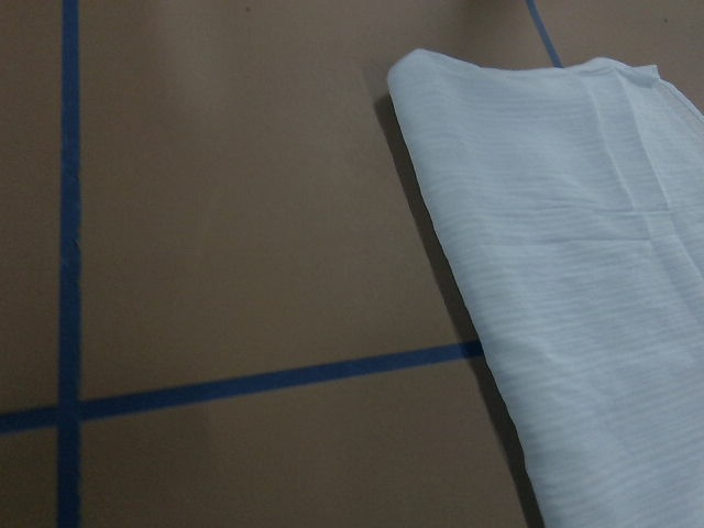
1. Give the depth of pixel (113, 262) relative to the camera.
(A) 258 mm
(B) 488 mm
A
2. How far away from the viewer does pixel (80, 330) sit?
(A) 79 mm
(B) 138 mm
(C) 242 mm
C
3. Estimate how far from the lens pixel (336, 26) is.
(A) 202 mm
(B) 370 mm
B
